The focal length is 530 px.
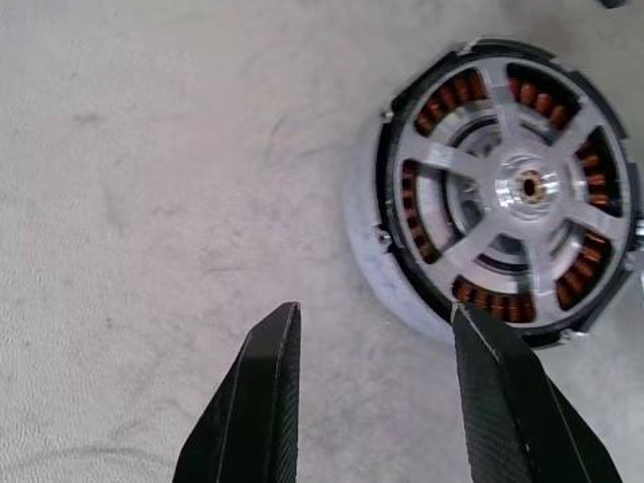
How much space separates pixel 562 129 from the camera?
0.177 m

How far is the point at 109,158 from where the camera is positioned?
15.1 cm

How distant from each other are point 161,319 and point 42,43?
0.285 ft

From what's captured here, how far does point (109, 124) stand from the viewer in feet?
0.503

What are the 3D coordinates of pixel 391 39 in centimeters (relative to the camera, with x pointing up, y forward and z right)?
(7.2, 18.8, 2.5)

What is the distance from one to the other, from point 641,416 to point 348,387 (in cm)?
11.3

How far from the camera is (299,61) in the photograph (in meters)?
0.178

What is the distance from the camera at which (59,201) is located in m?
0.145

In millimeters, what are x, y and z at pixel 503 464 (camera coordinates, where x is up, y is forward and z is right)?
(-31, 73, 25)

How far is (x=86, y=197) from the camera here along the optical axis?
147 millimetres

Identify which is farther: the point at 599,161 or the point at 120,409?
the point at 599,161

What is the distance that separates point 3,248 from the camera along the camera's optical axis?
0.139m

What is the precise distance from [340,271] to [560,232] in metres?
0.073

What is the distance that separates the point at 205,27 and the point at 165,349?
0.336 feet

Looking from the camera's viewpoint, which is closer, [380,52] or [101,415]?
[101,415]

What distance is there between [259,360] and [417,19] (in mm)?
157

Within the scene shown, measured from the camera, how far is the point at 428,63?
0.183 m

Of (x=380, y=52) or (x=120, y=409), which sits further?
(x=380, y=52)

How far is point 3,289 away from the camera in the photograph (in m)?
0.137

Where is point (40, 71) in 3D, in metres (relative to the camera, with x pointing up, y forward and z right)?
(0.049, 0.150, -0.080)
